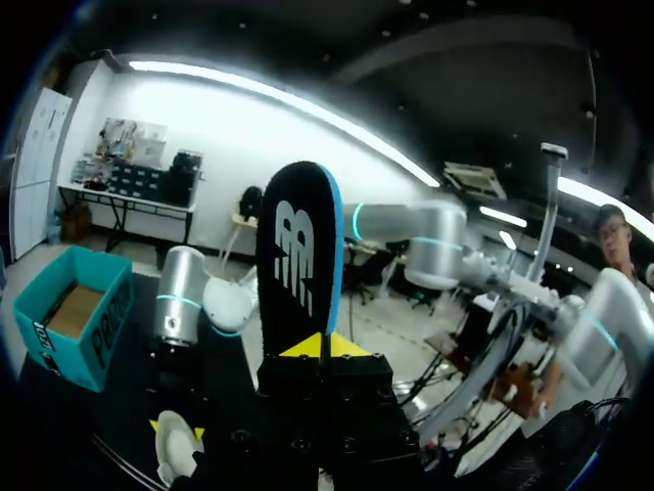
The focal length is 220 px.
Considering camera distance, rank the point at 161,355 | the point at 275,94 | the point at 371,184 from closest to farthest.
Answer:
the point at 161,355
the point at 275,94
the point at 371,184

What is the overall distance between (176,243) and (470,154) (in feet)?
16.83

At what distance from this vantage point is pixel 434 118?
8.927 ft

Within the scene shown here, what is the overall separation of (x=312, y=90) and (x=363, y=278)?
2914mm

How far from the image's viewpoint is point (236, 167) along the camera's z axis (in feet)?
8.61

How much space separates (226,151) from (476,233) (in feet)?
20.85

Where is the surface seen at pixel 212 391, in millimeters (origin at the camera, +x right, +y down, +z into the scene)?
(-276, 331, 377)

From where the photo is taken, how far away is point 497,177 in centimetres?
246.1

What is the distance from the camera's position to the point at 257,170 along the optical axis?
278.4cm

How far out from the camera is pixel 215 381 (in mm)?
411

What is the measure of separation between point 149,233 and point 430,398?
384.8cm

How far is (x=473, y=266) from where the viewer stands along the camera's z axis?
18.99 inches

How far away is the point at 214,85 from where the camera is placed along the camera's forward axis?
2.01 metres

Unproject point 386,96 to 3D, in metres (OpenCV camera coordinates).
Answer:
(0.933, -2.489, 2.723)

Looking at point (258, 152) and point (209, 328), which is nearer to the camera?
point (209, 328)

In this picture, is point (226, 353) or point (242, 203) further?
point (242, 203)

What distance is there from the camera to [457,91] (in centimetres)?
182.7

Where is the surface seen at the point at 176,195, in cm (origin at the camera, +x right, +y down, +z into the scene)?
(-179.3, -65.7, 202.0)

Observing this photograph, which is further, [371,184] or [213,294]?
[371,184]

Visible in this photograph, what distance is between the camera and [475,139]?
2634mm

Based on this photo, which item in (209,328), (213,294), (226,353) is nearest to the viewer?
(213,294)

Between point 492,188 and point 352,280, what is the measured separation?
3019 millimetres

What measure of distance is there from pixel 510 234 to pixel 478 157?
2.82m
